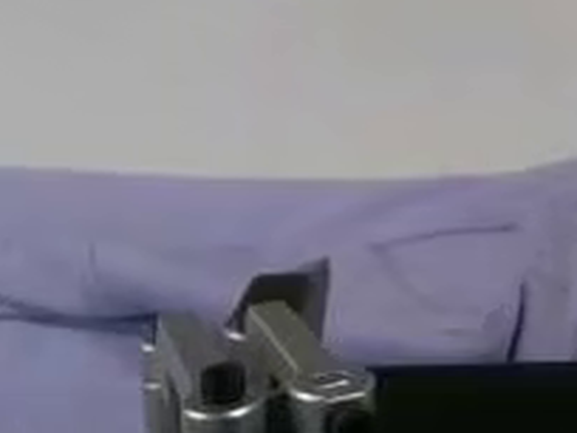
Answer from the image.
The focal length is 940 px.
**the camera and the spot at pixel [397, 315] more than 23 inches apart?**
no

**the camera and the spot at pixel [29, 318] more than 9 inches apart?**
yes

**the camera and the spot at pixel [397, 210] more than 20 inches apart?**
no

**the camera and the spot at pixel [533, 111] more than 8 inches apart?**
yes

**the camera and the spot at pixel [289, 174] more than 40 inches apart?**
no

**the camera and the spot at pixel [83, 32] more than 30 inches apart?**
no

